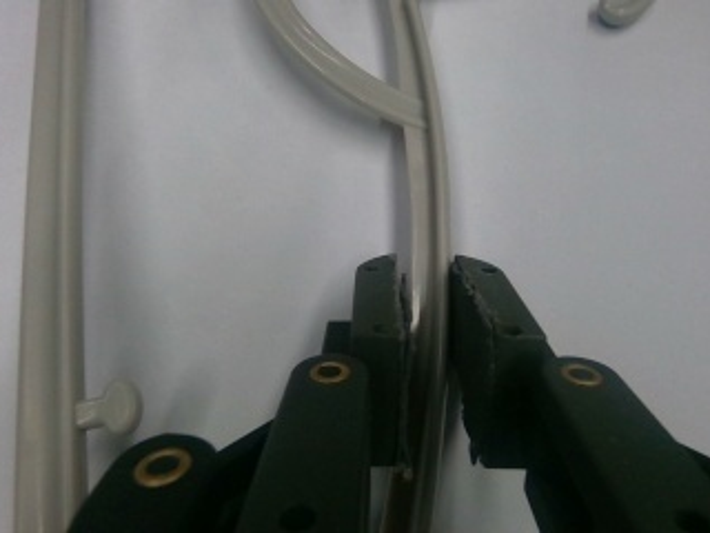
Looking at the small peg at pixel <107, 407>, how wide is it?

My estimate is 1.0 cm.

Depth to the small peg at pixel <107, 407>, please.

8.1 cm, roughly.

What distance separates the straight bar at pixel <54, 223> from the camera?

9.2 cm.

